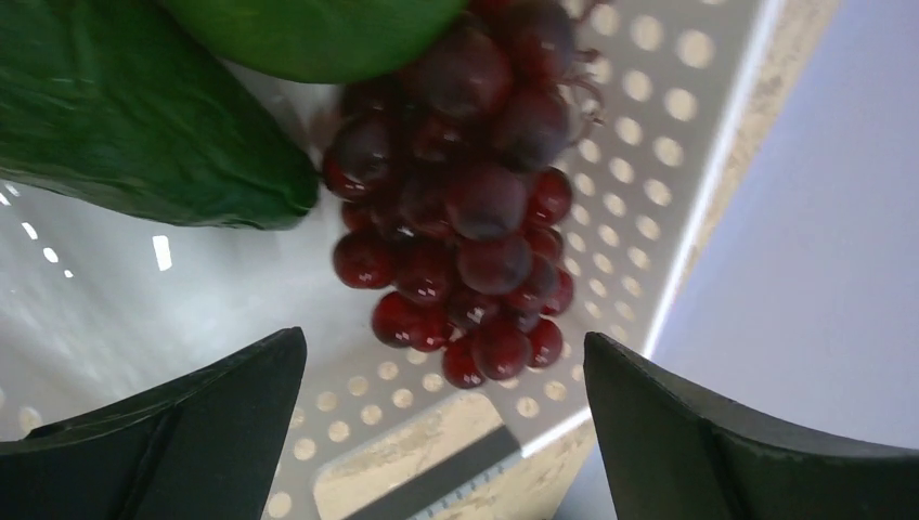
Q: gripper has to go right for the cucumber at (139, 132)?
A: no
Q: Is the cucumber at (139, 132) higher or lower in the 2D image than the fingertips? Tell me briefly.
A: In the 2D image, the cucumber at (139, 132) appears higher than the fingertips.
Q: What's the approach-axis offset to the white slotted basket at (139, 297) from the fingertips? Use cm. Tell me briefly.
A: 1.3 cm along the approach axis.
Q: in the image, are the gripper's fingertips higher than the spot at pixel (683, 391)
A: Yes.
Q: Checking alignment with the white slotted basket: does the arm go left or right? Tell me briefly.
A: Left for the white slotted basket.
